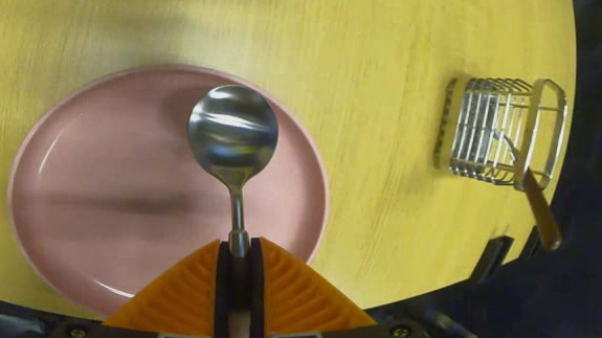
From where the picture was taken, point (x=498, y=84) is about 11 inches away.
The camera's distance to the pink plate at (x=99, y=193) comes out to 8 inches.
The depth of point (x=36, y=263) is 7 inches.
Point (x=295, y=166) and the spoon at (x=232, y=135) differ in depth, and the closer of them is the spoon at (x=232, y=135).
